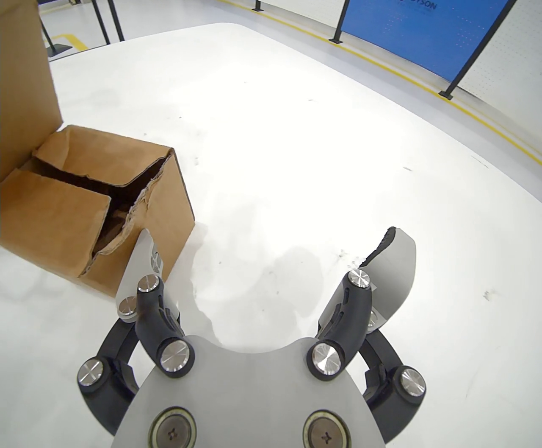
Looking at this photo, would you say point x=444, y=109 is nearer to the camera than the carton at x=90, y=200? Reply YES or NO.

NO

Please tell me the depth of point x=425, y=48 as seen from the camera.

1749 millimeters

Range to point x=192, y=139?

250 millimeters

